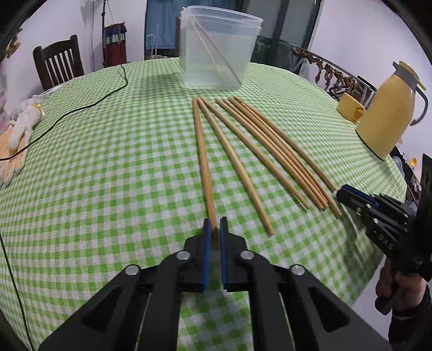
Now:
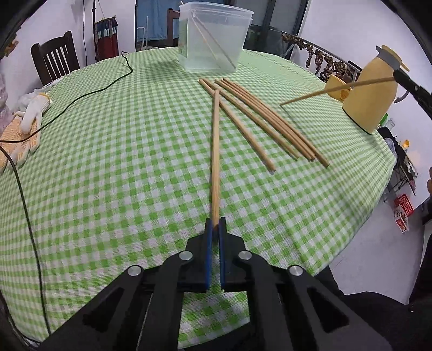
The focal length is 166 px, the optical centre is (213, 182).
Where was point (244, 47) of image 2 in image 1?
[252, 60]
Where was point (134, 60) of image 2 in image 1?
[132, 72]
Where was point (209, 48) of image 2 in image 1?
[210, 61]
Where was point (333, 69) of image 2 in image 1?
[343, 85]
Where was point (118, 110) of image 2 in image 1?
[100, 135]
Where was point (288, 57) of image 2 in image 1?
[297, 72]
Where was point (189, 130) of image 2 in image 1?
[173, 171]
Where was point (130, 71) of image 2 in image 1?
[125, 84]
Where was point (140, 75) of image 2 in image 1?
[134, 90]
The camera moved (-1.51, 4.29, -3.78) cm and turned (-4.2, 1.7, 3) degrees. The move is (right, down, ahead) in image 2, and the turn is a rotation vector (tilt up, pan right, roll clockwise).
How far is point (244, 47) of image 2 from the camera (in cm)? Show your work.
In image 1: (252, 60)
Lens distortion: too large to triangulate
Depth by eye: about 180.0 cm
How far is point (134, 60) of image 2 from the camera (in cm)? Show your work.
In image 1: (132, 72)
Lens distortion: too large to triangulate
Depth by eye: about 36.9 cm
